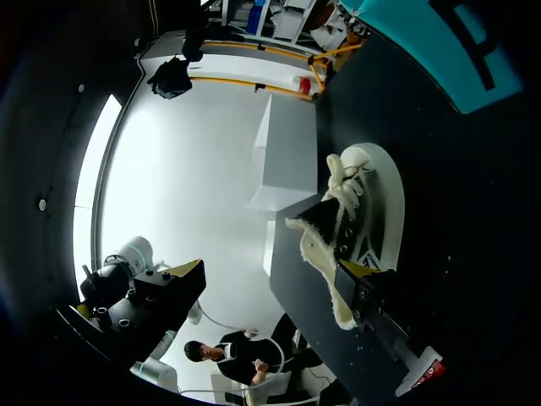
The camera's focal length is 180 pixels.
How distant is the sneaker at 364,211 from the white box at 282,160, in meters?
around 0.28 metres
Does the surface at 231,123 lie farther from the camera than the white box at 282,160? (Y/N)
Y
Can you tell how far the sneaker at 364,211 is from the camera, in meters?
around 0.18 metres
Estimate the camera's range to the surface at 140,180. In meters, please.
around 1.47 metres
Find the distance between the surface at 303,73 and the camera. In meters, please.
around 1.74 metres
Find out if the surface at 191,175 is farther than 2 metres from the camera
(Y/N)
N
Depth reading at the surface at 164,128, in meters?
around 1.55 metres
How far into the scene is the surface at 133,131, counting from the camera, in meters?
around 1.48 metres
